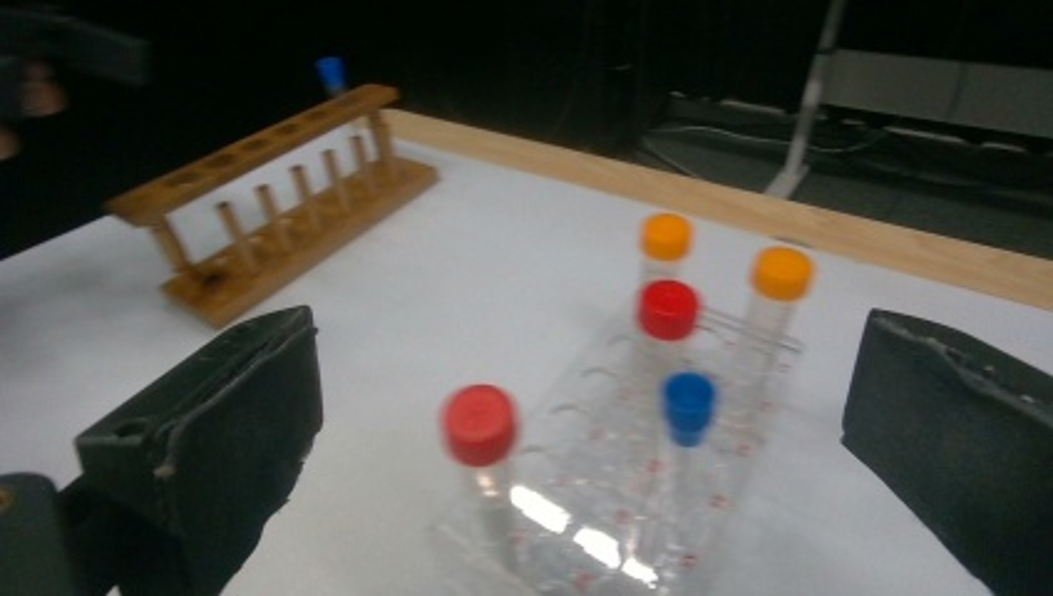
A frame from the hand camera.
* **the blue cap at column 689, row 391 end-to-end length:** 1 inch
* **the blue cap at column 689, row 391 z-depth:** 6 inches
